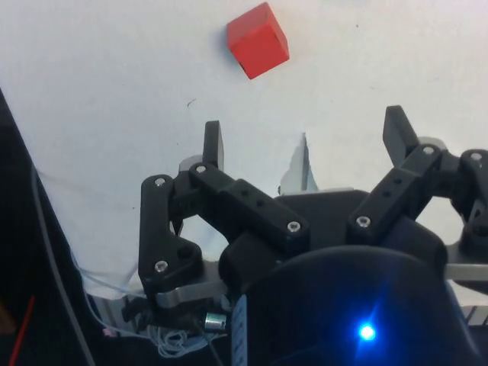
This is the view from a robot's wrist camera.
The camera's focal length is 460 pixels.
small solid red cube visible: yes
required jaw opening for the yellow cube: not found
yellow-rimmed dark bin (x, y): yellow-rimmed dark bin not visible
